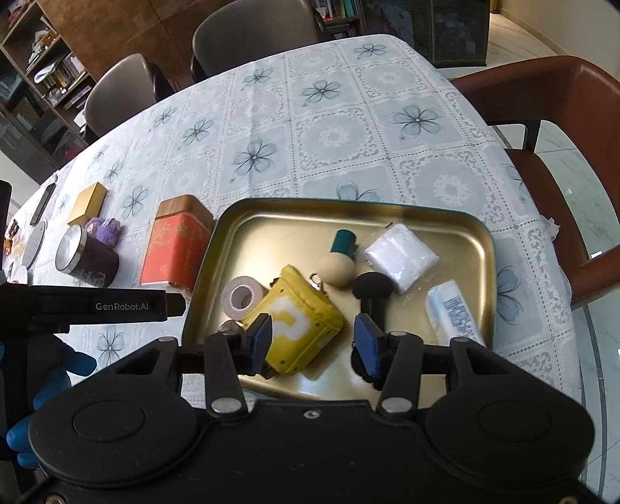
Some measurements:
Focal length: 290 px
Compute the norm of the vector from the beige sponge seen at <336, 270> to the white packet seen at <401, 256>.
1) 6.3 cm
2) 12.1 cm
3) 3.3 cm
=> 1
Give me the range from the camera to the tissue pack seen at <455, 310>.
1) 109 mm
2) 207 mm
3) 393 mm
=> 2
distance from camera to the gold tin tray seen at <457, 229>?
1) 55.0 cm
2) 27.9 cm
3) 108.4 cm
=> 2
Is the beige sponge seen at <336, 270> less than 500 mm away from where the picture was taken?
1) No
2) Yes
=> 2
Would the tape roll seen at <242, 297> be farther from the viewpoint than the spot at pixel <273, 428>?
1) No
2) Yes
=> 2
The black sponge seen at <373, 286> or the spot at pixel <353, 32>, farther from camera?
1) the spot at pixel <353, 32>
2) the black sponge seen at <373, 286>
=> 1
